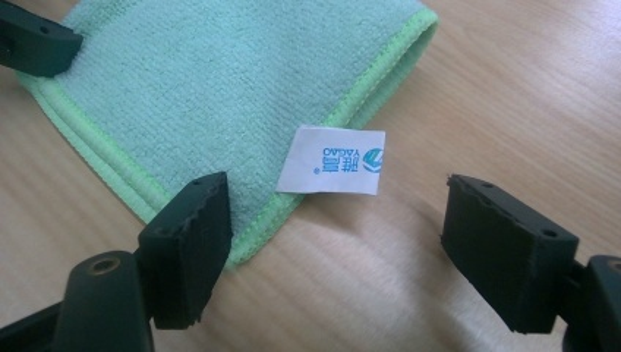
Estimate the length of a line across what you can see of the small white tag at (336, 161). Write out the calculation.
Physical size ≈ 2.7 cm
Endpoints: (286, 158), (381, 165)
Size in the image = √((381 - 286)² + (165 - 158)²) = 95 px
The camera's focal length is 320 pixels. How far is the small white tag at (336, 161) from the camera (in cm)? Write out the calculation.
Depth = focal length × physical size / size in the image = 320 × 2.7 / 95 = 9.1 cm
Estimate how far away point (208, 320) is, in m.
0.095
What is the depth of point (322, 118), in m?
0.102
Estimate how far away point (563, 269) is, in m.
0.061
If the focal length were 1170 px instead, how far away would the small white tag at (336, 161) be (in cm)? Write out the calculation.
Depth = focal length × physical size / size in the image = 1170 × 2.7 / 95 = 33.3 cm
